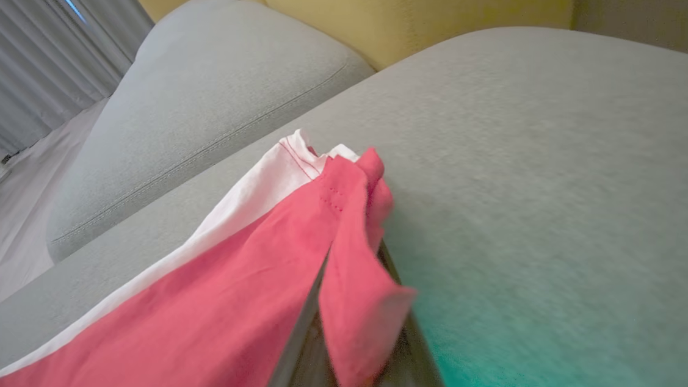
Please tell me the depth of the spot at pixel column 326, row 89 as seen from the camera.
44.4 centimetres
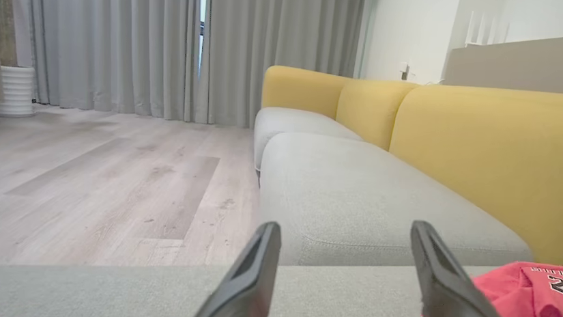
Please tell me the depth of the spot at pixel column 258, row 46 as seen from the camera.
347.7 centimetres
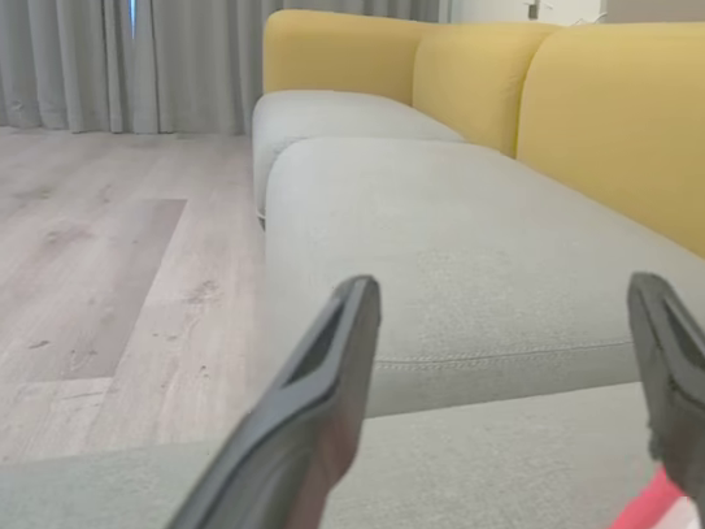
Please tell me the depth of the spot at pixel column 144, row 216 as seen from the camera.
208.1 centimetres
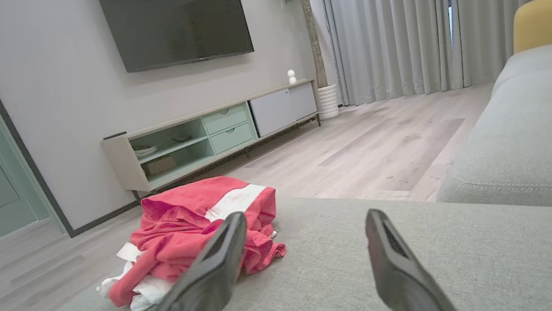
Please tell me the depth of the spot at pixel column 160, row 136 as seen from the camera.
221.9 centimetres
